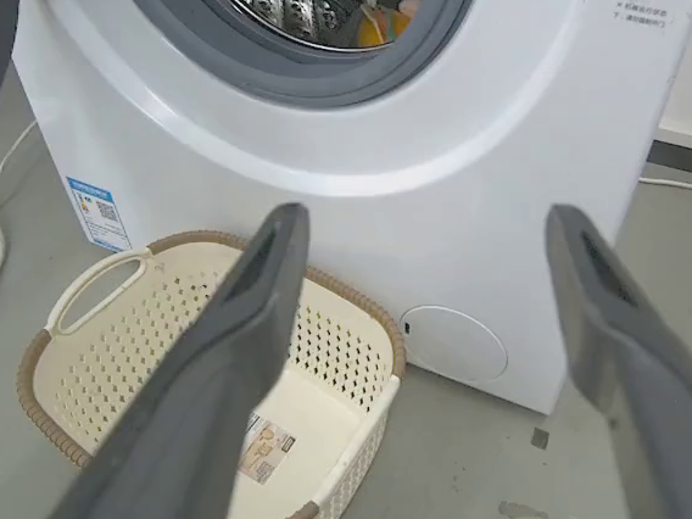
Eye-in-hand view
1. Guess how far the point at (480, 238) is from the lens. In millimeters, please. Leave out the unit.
492
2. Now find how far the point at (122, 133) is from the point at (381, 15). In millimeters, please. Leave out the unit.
308
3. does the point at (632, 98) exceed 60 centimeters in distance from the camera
no
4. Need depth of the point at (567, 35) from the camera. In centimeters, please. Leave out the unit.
35.2
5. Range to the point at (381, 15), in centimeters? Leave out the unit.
65.8
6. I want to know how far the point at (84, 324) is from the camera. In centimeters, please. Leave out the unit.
59.4
